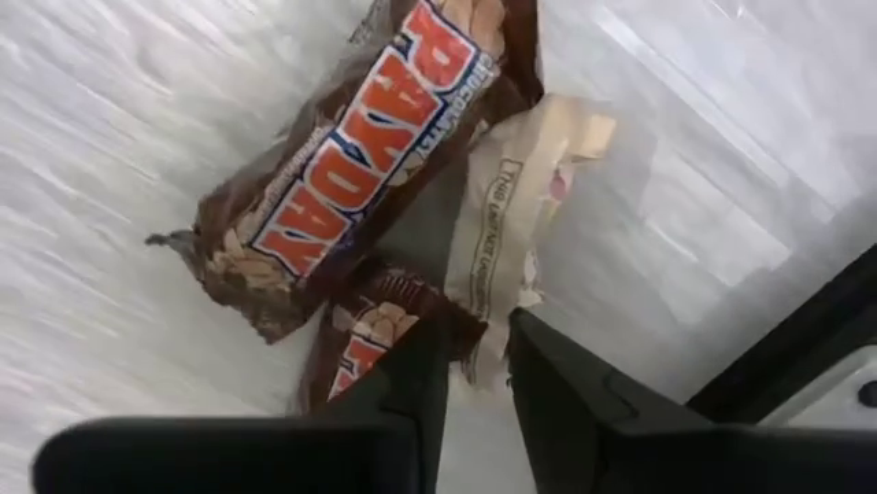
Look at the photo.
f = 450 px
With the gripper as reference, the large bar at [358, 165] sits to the left.
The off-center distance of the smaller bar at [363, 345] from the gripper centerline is 0.027 meters left.
